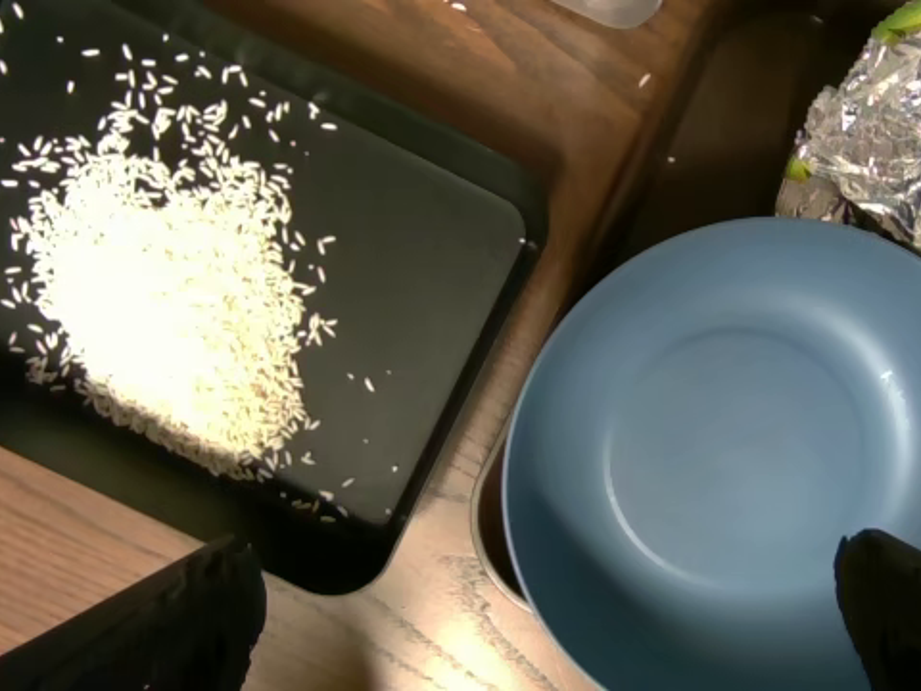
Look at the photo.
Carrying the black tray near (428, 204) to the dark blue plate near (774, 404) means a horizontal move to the right in the frame.
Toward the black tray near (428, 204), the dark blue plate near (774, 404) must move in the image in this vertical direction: up.
